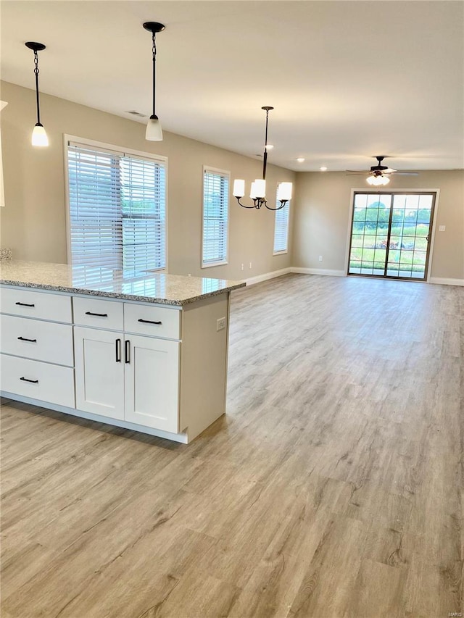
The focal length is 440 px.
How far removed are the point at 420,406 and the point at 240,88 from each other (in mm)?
3061

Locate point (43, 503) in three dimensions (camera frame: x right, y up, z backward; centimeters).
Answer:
(-93, -96, -216)

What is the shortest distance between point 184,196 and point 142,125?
1274 millimetres

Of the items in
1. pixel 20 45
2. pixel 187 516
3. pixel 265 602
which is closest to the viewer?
pixel 265 602

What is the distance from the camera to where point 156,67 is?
336cm

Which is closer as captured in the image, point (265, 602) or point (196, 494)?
point (265, 602)

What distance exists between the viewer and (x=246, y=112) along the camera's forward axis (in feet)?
15.4

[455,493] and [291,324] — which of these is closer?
[455,493]

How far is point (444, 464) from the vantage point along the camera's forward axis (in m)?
2.64

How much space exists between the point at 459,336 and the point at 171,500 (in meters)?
4.62

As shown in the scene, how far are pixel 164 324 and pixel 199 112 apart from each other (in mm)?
3160

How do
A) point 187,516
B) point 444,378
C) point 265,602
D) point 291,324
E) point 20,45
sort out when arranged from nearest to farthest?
point 265,602
point 187,516
point 20,45
point 444,378
point 291,324

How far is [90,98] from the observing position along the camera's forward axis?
4355 mm

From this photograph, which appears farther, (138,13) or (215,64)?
(215,64)

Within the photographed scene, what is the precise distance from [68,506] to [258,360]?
2.55 metres

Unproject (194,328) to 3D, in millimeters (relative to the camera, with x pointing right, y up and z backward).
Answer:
(-229, -120, -2684)

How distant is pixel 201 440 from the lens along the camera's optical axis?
9.32 ft

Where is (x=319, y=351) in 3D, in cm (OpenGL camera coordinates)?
(96, -46, -480)

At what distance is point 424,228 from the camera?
32.4 feet

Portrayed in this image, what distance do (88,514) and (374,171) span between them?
7.31 meters

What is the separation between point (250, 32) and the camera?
265 cm

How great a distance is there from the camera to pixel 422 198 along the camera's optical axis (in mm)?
9820

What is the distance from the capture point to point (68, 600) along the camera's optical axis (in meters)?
1.62
